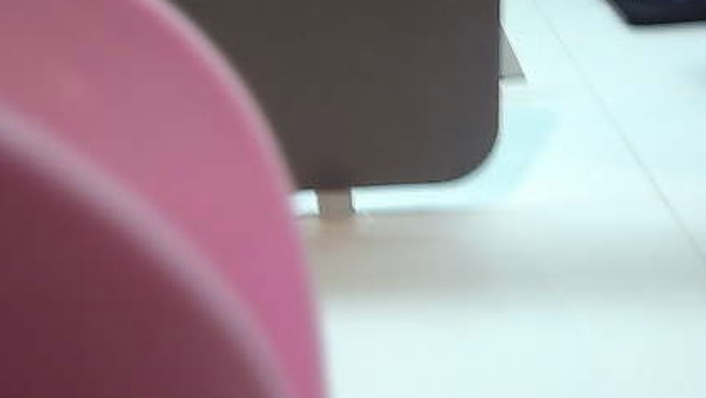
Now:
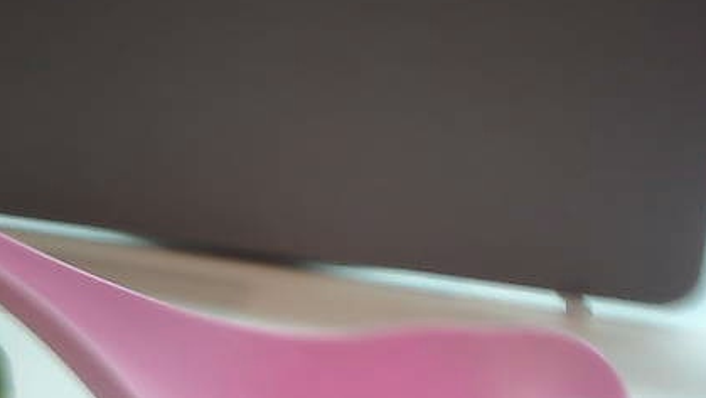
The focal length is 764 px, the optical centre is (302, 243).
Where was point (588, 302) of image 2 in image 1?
[355, 195]
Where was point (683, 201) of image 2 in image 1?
[451, 5]
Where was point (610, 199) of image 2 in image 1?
[351, 19]
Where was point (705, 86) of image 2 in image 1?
out of view
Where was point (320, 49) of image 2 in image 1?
out of view
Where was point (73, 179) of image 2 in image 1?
out of view
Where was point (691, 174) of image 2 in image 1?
out of view
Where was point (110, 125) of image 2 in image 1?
out of view
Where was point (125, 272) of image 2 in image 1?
out of view
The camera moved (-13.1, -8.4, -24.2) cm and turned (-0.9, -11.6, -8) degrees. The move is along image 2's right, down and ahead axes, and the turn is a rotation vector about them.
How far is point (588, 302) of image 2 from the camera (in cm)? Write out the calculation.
Same point in image 1: (355, 195)
Lens distortion: small
With the camera's turn undone = (355, 195) rotated by (0.9, 11.6, 8) degrees = (522, 200)
Shift in y = 200 − 302 = -102 px
Pixels from centre = 200 − 243 = -43 px
Depth = (focal length × move down − pixels from centre × move ahead) / shift = (764 × (-8.4) − (-43) × (-24.2)) / (-102) = (-6417.6 − 1040.6) / (-102) = -7458.2 / (-102) = 73.1 cm
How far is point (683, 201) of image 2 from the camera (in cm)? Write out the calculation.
Same point in image 1: (451, 5)
Lens distortion: small
With the camera's turn undone = (451, 5) rotated by (0.9, 11.6, 8) degrees = (657, 11)
Shift in y = 11 − 201 = -190 px
Pixels from centre = 11 − 243 = -232 px
Depth = (focal length × move down − pixels from centre × move ahead) / shift = (764 × (-8.4) − (-232) × (-24.2)) / (-190) = (-6417.6 − 5614.4) / (-190) = -12032 / (-190) = 63.3 cm
